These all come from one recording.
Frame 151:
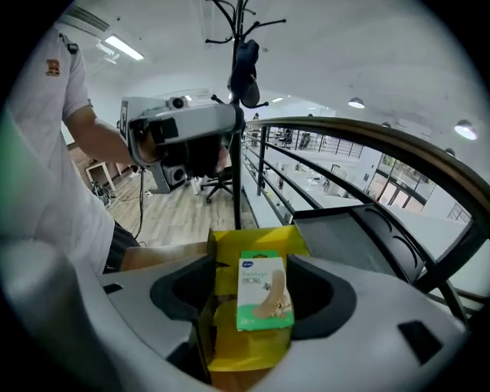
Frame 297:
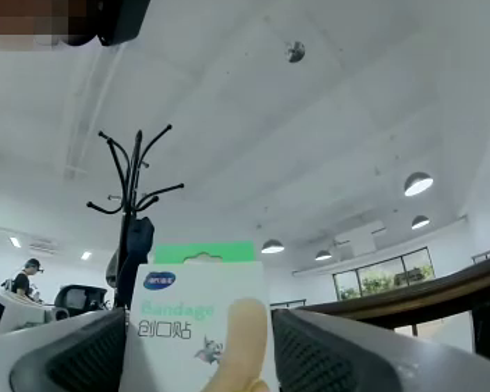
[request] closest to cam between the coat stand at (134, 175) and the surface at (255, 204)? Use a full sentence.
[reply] Of the coat stand at (134, 175) and the surface at (255, 204), the shallower in depth is the coat stand at (134, 175).
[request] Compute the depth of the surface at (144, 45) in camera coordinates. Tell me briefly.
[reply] The surface at (144, 45) is at a depth of 208 cm.
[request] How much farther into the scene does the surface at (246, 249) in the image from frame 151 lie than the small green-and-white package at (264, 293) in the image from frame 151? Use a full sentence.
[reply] The distance from the camera to the surface at (246, 249) in the image from frame 151 exceeds that to the small green-and-white package at (264, 293) in the image from frame 151 by 7 cm.
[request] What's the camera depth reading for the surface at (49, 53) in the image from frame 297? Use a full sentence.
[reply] From where the picture was taken, the surface at (49, 53) in the image from frame 297 is about 161 cm away.
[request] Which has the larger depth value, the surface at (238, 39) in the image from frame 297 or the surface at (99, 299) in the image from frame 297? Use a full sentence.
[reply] Comparing the surface at (99, 299) in the image from frame 297 and the surface at (238, 39) in the image from frame 297, the more distant object is the surface at (238, 39) in the image from frame 297.
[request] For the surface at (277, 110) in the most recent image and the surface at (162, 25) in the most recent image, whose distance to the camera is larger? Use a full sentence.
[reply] Of the pair the surface at (277, 110) in the most recent image and the surface at (162, 25) in the most recent image, the one farther out is the surface at (277, 110) in the most recent image.
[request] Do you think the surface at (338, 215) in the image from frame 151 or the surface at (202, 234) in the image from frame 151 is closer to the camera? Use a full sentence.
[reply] Of the two, the surface at (338, 215) in the image from frame 151 and the surface at (202, 234) in the image from frame 151, the one nearest the camera is the surface at (338, 215) in the image from frame 151.
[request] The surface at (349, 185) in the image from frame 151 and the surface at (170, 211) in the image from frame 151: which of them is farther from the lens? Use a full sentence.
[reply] Between the surface at (349, 185) in the image from frame 151 and the surface at (170, 211) in the image from frame 151, the greater distance from the camera belongs to the surface at (170, 211) in the image from frame 151.
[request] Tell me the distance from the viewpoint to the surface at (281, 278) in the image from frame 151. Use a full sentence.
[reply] The surface at (281, 278) in the image from frame 151 lies at roughly 14 cm from the camera.
